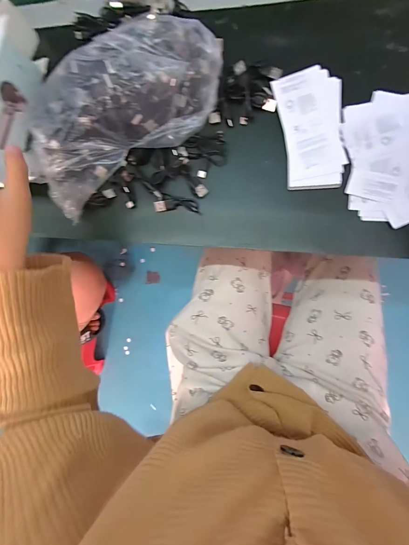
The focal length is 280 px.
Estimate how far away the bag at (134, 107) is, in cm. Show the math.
Opposite edges: (39, 172), (218, 38)
True size ≈ 26.2 cm
Size in pixels = sqrt((218 - 39)^2 + (172 - 38)^2) = 224 px
Depth = focal length * true size / size in pixels = 280 * 26.2 / 224 = 32.8 cm
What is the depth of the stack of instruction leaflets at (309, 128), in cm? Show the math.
Opposite edges: (305, 68), (324, 188)
True size ≈ 14.0 cm
Size in pixels = sqrt((324 - 305)^2 + (188 - 68)^2) = 121 px
Depth = focal length * true size / size in pixels = 280 * 14.0 / 121 = 32.4 cm
